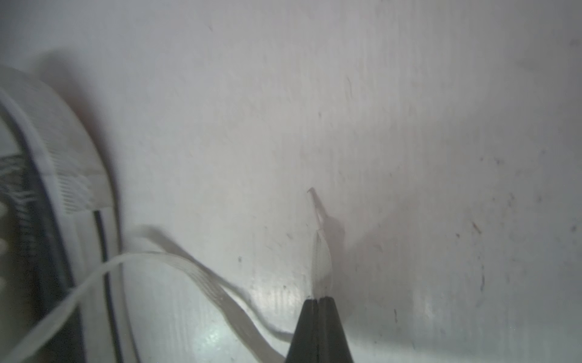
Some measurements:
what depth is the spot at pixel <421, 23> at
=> 0.086 meters
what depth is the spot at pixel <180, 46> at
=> 0.113 meters
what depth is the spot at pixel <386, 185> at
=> 0.092 meters
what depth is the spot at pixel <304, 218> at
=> 0.101 meters
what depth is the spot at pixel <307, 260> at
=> 0.101 meters
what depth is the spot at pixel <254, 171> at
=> 0.106 meters
